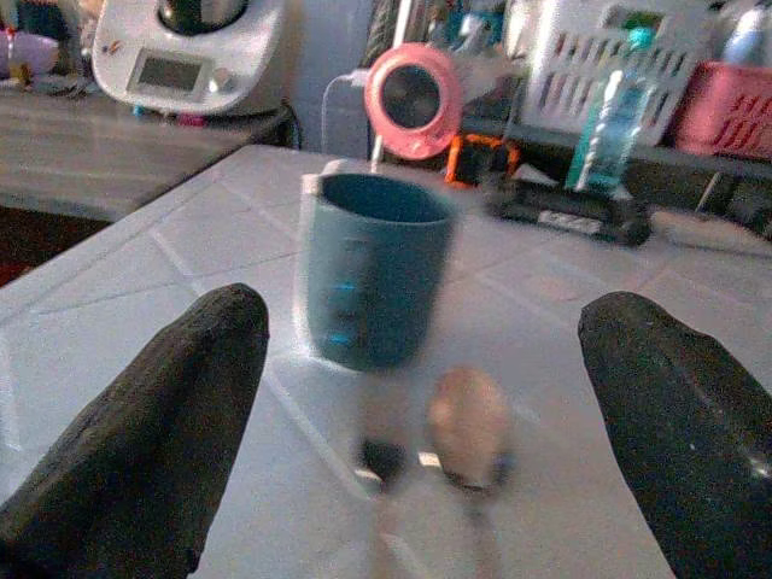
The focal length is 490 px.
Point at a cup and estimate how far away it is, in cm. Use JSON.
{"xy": [379, 232], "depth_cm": 21.1}
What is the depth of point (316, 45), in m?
0.918
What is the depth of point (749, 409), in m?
0.063
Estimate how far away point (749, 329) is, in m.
0.387
